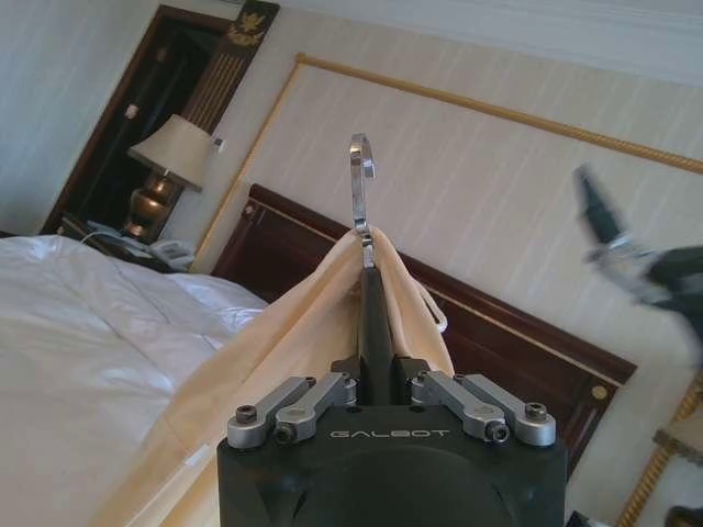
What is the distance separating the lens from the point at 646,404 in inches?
60.08

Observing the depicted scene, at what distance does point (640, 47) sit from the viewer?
1.817 meters

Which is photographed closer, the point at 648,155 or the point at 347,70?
the point at 648,155

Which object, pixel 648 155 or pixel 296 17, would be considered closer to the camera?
pixel 648 155

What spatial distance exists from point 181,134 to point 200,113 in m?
0.488

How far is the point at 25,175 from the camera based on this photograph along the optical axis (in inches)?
120.08

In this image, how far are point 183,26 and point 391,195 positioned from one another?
231.4 centimetres

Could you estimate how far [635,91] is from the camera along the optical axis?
5.883ft

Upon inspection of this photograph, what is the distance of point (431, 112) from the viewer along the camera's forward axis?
84.54 inches

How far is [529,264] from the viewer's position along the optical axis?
70.68 inches

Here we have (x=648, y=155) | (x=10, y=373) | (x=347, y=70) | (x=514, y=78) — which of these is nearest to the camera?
(x=10, y=373)

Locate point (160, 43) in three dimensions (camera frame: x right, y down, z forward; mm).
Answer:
(-1472, -1726, 3274)

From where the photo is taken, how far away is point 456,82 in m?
2.137

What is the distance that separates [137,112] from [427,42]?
7.649ft

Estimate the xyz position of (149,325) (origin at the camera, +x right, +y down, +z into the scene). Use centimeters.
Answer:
(-54.2, 14.9, 114.5)

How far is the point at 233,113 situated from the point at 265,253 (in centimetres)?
101.4

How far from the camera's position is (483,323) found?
1.761m
